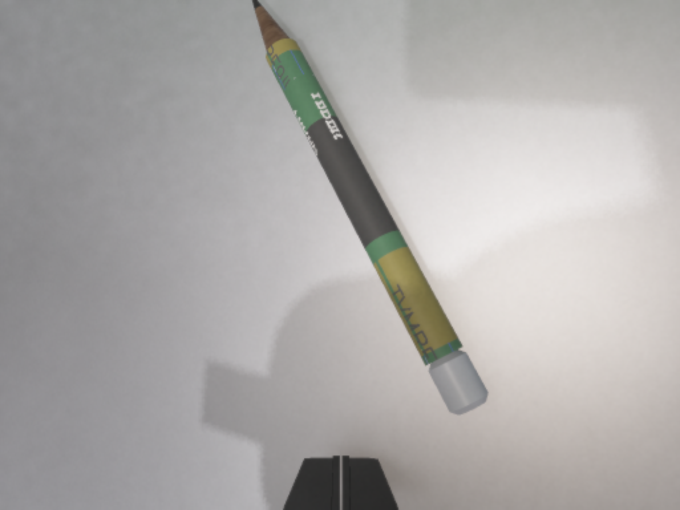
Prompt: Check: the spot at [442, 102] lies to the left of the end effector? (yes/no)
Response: no

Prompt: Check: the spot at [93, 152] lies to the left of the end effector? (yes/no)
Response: yes

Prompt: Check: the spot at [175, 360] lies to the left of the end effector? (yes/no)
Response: yes

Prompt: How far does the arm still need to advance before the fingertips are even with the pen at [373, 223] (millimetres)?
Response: 8 mm or so.

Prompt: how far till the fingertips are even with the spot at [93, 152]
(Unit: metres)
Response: Roughly 0.052 m ahead of the tips.

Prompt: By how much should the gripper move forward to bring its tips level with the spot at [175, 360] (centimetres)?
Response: Still 2.4 cm.

